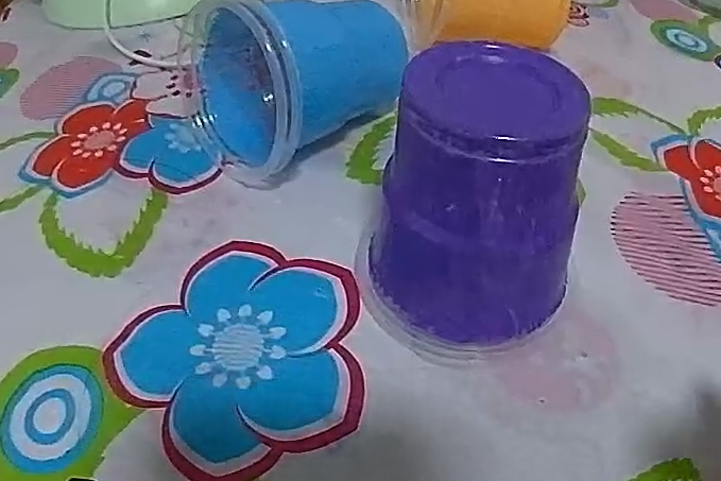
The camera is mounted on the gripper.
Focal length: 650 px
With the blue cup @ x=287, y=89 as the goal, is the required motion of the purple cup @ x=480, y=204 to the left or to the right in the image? left
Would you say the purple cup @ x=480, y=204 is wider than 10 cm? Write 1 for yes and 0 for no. 0
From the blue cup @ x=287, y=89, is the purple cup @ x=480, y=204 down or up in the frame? down
